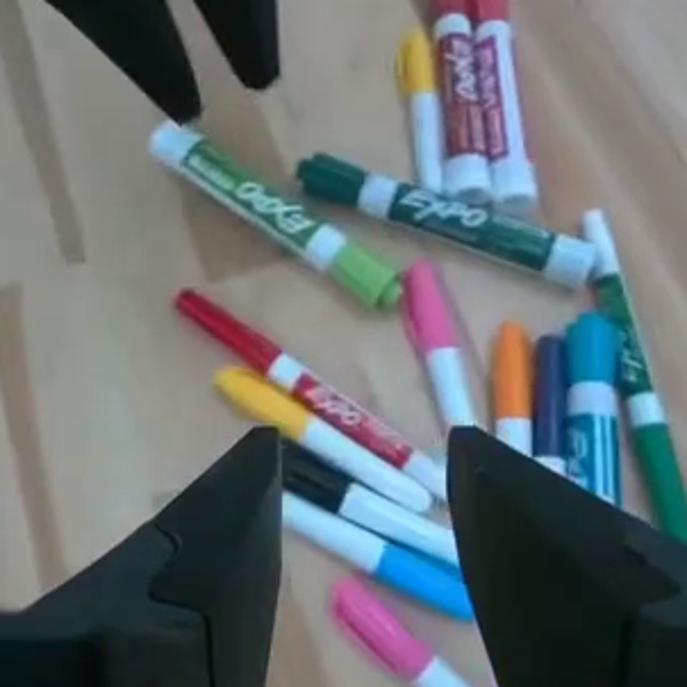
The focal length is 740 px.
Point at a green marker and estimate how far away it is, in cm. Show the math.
Pixel: (308, 237)
Opposite edges: (154, 131), (398, 298)
Size in pixels = sqrt((398 - 154)**2 + (298 - 131)**2) = 296 px
Actual size ~ 12.3 cm
Depth = focal length * actual size / size in pixels = 740 * 12.3 / 296 = 30.8 cm
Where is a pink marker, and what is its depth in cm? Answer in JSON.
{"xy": [374, 631], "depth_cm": 24.0}
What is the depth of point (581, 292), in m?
0.294
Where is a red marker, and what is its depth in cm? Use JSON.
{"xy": [353, 421], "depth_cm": 26.6}
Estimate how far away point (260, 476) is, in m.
0.087
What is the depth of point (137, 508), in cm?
26.5
